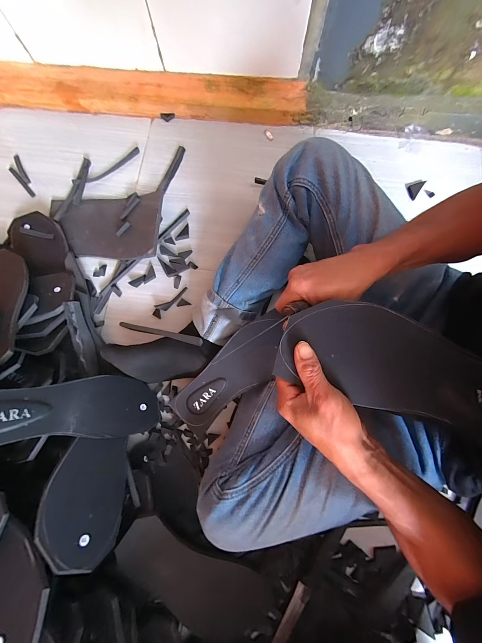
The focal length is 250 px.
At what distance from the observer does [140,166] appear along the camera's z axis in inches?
23.48

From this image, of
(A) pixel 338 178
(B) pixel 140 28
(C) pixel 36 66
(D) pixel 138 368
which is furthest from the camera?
(C) pixel 36 66

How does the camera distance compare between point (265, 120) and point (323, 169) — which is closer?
point (323, 169)

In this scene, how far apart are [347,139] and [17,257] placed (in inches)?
30.47

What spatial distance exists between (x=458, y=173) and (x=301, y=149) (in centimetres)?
46.1

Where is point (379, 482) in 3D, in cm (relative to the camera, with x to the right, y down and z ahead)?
(12.4, 14.3, 22.6)

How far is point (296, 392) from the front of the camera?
0.260 metres

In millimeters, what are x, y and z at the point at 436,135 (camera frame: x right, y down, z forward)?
(466, -442, 603)

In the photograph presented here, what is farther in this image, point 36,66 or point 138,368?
point 36,66

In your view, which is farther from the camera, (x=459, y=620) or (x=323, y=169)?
(x=323, y=169)

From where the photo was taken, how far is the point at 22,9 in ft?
1.631

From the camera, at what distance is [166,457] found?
1.502ft

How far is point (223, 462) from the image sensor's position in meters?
0.380

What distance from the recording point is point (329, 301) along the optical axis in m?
0.265

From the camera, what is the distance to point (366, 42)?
0.499 meters

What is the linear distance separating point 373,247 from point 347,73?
0.544m

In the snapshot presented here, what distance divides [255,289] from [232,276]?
4.7 centimetres

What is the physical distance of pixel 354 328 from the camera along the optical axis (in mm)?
260

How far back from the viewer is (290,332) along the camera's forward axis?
0.267 meters

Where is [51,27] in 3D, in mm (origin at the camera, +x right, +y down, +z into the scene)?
(-390, -605, 521)

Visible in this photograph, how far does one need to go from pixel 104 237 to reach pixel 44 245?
0.390 ft

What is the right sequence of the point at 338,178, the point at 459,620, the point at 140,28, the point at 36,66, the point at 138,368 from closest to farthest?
the point at 459,620 < the point at 338,178 < the point at 138,368 < the point at 140,28 < the point at 36,66

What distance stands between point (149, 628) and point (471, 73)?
115.7 centimetres
